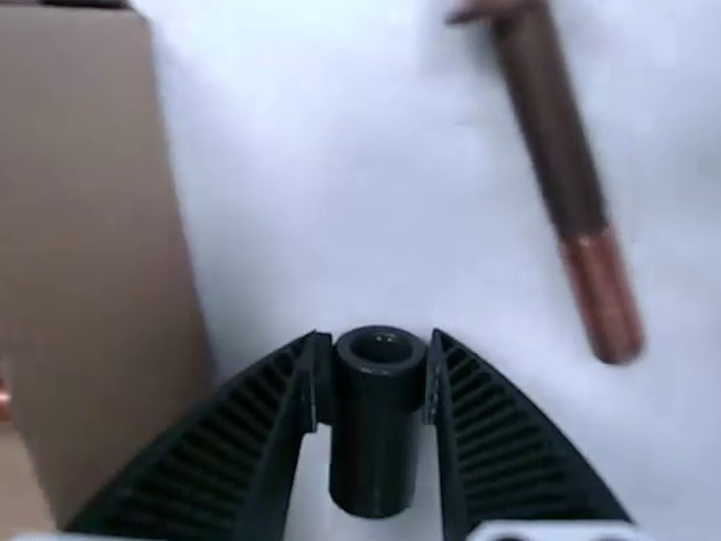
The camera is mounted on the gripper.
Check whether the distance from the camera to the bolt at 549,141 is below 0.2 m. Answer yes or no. Yes.
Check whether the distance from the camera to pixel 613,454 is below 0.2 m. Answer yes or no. Yes.
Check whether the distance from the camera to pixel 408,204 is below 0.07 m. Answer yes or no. No.
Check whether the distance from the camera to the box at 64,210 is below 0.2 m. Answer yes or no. Yes.
